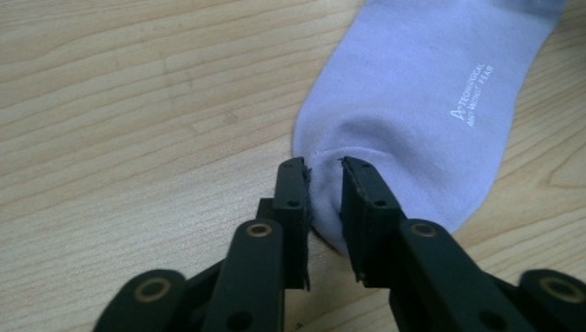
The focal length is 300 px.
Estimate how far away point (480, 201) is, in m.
0.12
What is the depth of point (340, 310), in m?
0.10
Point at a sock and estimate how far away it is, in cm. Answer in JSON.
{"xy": [408, 108], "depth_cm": 11.1}
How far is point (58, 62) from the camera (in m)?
0.13
